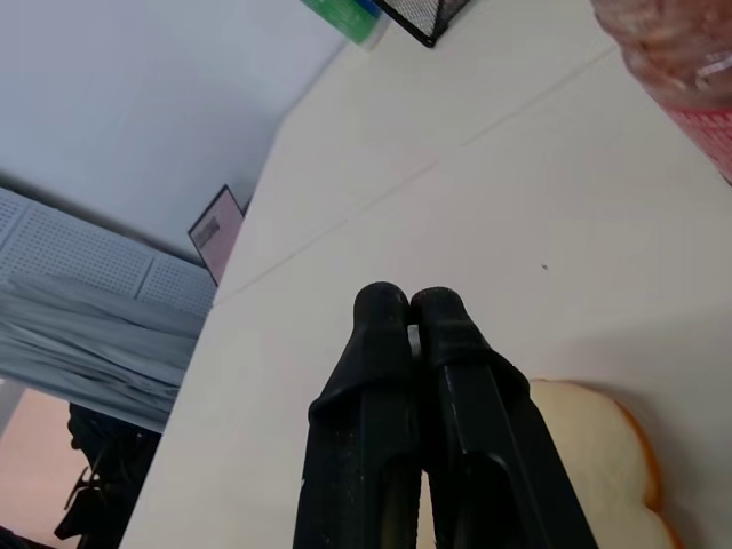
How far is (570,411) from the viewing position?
13.8 centimetres

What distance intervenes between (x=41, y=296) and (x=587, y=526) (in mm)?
1371

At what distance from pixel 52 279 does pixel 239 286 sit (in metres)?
0.88

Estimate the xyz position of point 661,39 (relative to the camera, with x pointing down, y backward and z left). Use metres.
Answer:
(-0.051, -0.095, -0.064)

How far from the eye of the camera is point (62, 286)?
1.16 metres

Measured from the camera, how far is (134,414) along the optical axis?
3.833ft

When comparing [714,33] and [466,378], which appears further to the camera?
[714,33]

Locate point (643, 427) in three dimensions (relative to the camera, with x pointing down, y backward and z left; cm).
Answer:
(4.5, -12.9, -8.2)

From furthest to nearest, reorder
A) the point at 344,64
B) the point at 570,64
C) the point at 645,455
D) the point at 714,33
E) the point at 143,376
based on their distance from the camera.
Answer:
1. the point at 143,376
2. the point at 344,64
3. the point at 570,64
4. the point at 645,455
5. the point at 714,33

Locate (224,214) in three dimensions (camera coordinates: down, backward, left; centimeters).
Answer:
(-12.9, -96.8, 29.8)

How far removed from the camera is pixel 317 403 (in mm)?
65

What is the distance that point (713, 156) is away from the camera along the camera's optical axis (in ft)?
0.39

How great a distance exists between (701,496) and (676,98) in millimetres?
99

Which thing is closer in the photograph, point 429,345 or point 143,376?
point 429,345

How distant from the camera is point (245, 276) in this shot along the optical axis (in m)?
0.56

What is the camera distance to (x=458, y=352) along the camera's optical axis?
68mm

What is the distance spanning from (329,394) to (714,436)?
0.365ft

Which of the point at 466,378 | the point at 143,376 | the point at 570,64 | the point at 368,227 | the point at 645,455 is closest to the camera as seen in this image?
the point at 466,378

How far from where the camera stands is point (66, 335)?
112.5 centimetres

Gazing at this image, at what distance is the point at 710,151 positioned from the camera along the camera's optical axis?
0.385 feet

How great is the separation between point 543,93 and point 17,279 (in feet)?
4.30

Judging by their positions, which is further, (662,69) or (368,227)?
(368,227)
